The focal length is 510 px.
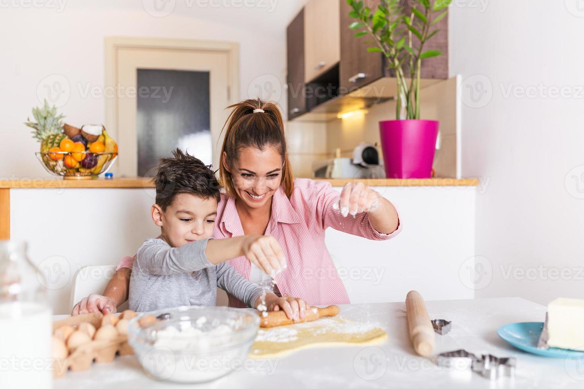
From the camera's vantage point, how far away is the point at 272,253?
0.85m

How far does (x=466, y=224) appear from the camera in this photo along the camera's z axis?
2.06 metres

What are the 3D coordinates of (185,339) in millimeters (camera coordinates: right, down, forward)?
(-148, 202, 708)

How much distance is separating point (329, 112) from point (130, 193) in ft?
7.19

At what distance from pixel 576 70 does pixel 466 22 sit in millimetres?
717

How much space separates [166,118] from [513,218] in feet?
9.49

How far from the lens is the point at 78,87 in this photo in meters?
3.83

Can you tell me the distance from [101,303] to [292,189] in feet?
2.10

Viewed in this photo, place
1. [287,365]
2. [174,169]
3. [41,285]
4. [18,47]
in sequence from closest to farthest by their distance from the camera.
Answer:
[41,285], [287,365], [174,169], [18,47]

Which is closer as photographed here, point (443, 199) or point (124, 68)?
point (443, 199)

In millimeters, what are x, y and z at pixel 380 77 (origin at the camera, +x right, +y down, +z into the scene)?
(395, -521, 2273)

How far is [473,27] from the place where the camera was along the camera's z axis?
2051 mm

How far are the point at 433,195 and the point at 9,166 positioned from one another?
312 cm

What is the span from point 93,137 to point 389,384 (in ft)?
4.92

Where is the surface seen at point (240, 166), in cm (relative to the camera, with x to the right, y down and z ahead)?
(-14, -7, 138)

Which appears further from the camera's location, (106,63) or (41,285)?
(106,63)

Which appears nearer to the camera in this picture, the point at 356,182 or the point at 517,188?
the point at 356,182

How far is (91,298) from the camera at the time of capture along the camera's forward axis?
1.15 meters

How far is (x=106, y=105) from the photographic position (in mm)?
3846

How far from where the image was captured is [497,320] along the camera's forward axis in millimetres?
1008

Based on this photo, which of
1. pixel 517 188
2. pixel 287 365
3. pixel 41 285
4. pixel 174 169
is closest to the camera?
pixel 41 285

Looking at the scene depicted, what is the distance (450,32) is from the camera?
2238 mm

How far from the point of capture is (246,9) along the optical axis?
12.3ft
